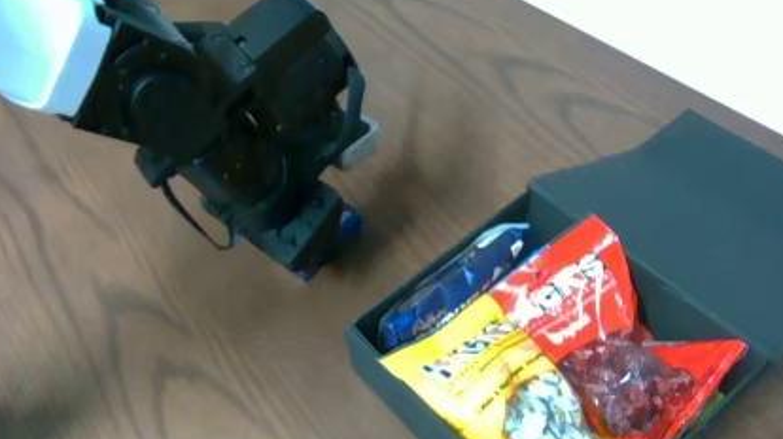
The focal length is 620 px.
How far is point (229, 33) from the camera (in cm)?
35.1
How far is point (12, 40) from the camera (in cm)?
25.4
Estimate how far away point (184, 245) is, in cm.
58.1
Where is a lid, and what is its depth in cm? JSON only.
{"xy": [755, 237], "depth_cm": 50.6}
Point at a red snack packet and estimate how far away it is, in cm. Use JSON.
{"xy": [647, 381], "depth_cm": 39.3}
